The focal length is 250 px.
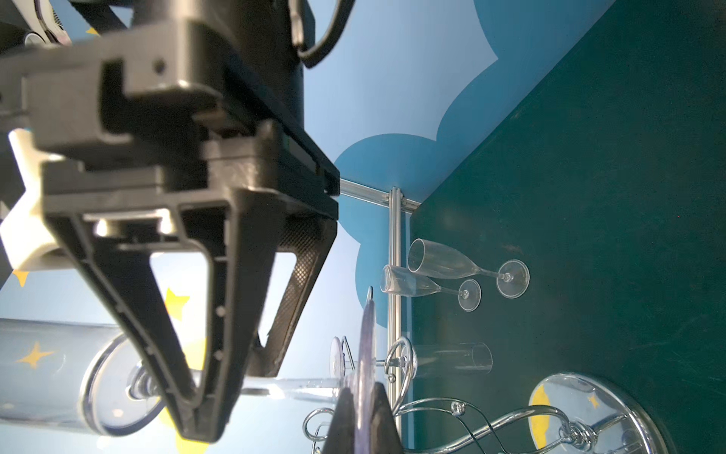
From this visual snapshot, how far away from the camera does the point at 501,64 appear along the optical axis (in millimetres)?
534

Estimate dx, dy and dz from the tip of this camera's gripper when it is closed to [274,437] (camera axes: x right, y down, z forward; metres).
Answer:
(-0.183, 0.331, 0.474)

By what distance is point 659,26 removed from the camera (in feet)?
1.125

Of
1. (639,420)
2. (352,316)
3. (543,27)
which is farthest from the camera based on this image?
(352,316)

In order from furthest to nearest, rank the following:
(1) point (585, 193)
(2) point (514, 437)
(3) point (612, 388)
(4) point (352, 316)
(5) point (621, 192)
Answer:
(4) point (352, 316) → (2) point (514, 437) → (1) point (585, 193) → (5) point (621, 192) → (3) point (612, 388)

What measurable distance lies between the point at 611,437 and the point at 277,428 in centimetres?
57.8

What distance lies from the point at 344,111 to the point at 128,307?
67.2 centimetres

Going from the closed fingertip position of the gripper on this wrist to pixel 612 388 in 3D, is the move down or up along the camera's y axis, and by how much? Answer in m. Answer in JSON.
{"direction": "down", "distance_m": 0.100}

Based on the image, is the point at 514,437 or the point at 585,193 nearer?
the point at 585,193

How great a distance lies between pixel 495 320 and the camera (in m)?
0.493

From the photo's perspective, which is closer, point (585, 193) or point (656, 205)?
point (656, 205)

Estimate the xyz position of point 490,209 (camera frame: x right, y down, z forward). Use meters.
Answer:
(0.293, -0.091, 0.557)

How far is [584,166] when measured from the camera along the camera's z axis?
0.393 meters

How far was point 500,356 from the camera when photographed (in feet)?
1.534

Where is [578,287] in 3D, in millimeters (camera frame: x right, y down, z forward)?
(322, 45, 370)

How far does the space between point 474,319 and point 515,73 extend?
0.500 m

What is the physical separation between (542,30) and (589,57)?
0.111 meters

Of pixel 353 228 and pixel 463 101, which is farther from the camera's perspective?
pixel 353 228

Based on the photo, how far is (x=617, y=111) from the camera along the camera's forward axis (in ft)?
1.208

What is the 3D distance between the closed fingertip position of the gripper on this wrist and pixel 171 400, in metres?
0.068

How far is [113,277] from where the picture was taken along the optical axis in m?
0.073

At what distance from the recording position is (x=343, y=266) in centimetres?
77.6

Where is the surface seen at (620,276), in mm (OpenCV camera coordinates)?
(340, 26, 328)

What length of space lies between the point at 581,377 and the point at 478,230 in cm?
31.5

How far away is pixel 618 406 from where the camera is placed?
0.964ft

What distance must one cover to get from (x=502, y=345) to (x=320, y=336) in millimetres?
425

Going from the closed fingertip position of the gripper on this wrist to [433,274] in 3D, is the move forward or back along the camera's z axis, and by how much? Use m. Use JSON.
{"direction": "forward", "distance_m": 0.314}
